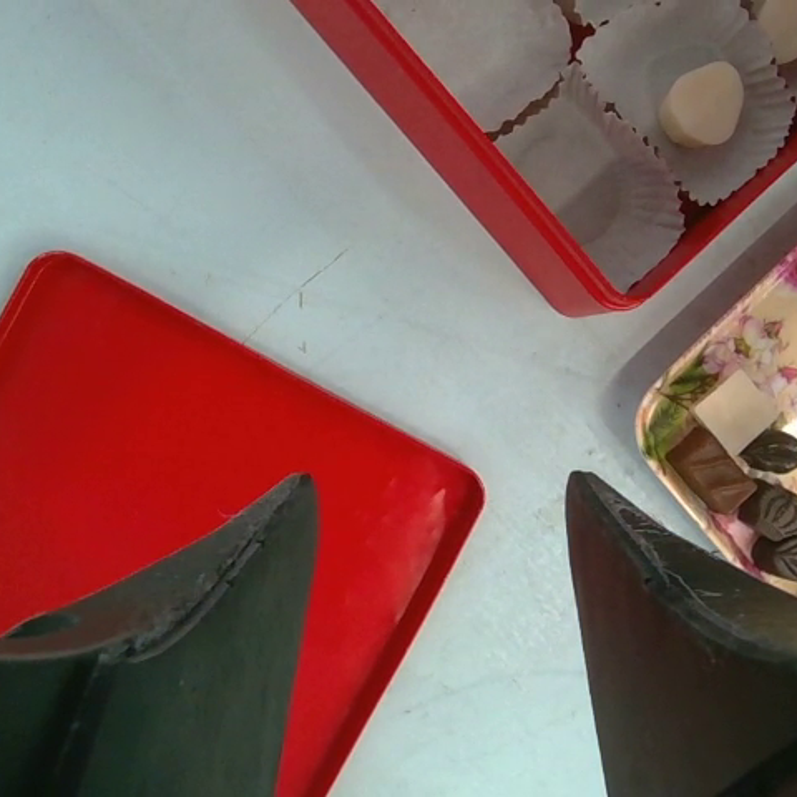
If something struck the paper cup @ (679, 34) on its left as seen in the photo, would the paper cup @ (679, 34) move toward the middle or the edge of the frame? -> the edge
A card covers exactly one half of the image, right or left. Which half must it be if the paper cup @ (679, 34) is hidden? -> right
